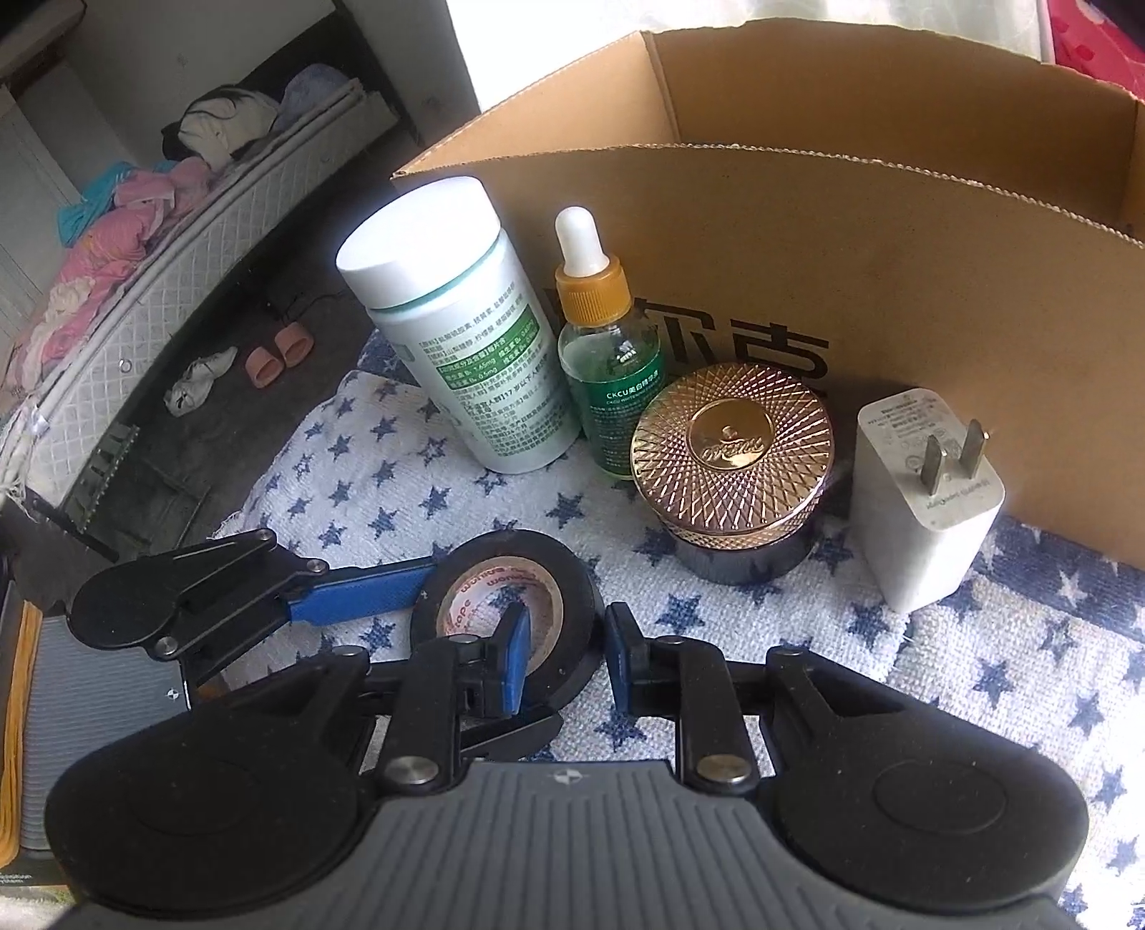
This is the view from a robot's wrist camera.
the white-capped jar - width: 5 centimetres
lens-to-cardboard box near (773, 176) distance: 10 centimetres
